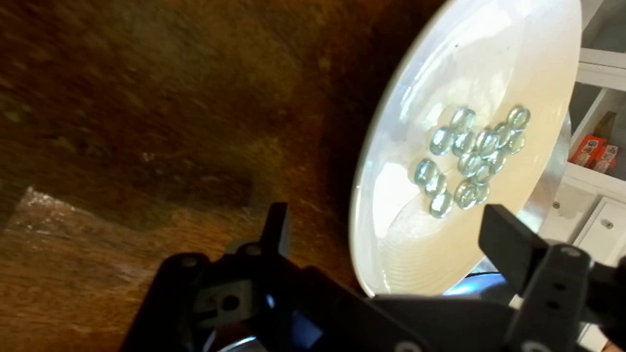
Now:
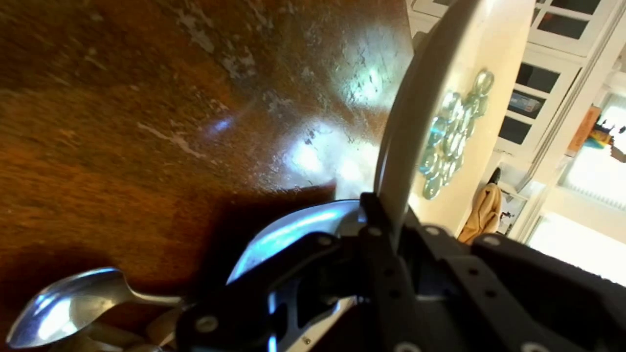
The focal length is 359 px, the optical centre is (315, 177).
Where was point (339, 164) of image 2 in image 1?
hidden
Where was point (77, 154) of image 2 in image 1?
[252, 228]
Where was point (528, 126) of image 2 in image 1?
out of view
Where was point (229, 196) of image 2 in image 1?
hidden
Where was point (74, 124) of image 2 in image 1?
[253, 202]
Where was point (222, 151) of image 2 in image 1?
hidden
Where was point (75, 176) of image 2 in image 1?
hidden
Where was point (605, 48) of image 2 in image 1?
out of view
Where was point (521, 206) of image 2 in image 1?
out of view
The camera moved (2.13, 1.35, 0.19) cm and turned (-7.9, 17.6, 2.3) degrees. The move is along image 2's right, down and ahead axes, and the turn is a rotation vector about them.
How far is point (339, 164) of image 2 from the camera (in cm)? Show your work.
In image 1: hidden, so can't triangulate
Depth: about 37.4 cm
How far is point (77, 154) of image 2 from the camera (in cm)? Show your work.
In image 1: (252, 228)
Lens distortion: small
With the camera's turn undone = (252, 228) rotated by (7.9, -17.6, -2.3) degrees = (130, 186)
Parallax in x = 130 - 77 = 53 px
Pixels from centre = 130 - 315 = -185 px
Depth = (focal length * move right - pixels from centre * move ahead) / parallax = (359 * 2.13 - (-185) * 0.19) / 53 = (764.67 - (-35.15)) / 53 = 799.82 / 53 = 15.1 cm
